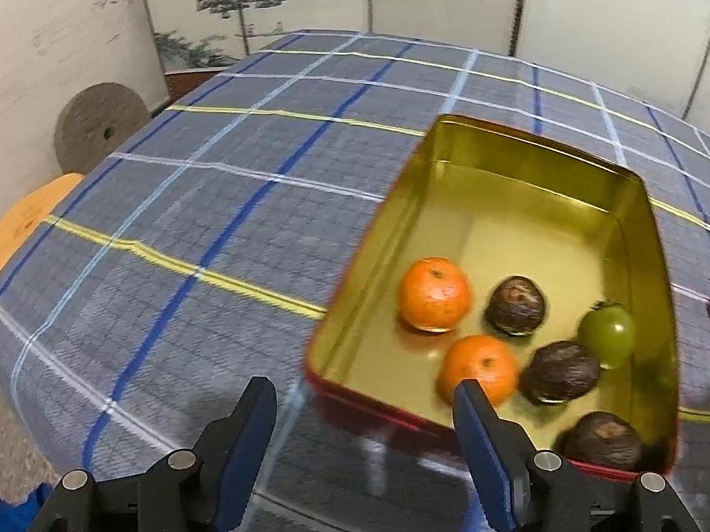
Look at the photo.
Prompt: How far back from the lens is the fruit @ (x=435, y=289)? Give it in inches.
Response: Looks like 7.6in.

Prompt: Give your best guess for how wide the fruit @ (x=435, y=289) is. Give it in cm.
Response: Looks like 3.9cm.

